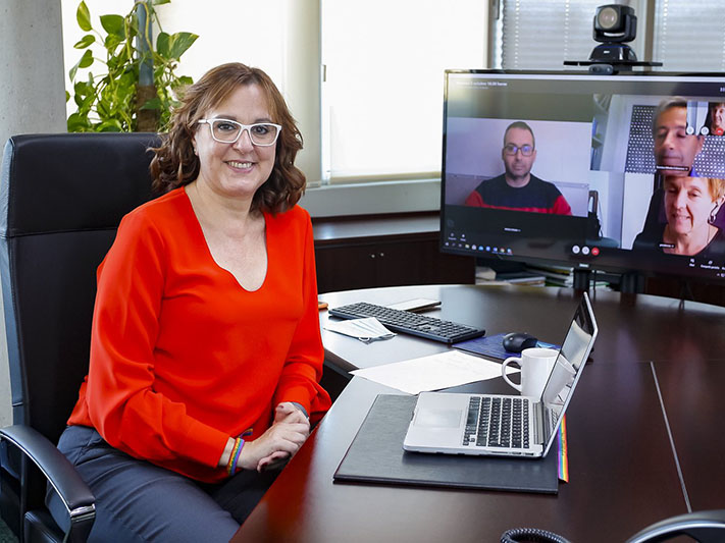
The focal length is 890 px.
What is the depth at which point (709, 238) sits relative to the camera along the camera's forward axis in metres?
2.37

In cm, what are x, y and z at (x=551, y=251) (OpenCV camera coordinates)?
(55, -6, 259)

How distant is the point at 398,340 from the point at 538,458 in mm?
766

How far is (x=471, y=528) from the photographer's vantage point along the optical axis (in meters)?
1.18

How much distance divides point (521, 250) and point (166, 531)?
1479 mm

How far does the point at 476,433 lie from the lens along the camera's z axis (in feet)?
4.82

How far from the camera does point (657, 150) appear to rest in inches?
94.1

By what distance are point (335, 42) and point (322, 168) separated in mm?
548

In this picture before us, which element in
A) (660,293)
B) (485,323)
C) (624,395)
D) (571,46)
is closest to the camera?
(624,395)

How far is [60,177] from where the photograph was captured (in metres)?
1.78

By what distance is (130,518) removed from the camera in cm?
153

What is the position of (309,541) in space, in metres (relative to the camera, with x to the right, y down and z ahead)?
(-0.07, 0.35, 1.15)

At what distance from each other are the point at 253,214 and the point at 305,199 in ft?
6.33

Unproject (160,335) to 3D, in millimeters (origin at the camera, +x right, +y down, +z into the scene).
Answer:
(-394, 125, 1747)

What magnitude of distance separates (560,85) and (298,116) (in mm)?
1563

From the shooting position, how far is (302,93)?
381 cm

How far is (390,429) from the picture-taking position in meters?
1.52

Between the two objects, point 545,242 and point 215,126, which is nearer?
point 215,126

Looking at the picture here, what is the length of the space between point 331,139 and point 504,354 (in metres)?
2.14

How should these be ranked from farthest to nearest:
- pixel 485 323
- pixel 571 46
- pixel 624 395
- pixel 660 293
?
pixel 571 46 → pixel 660 293 → pixel 485 323 → pixel 624 395

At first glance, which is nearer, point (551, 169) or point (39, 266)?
point (39, 266)

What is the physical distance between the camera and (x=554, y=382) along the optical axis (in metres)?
1.55
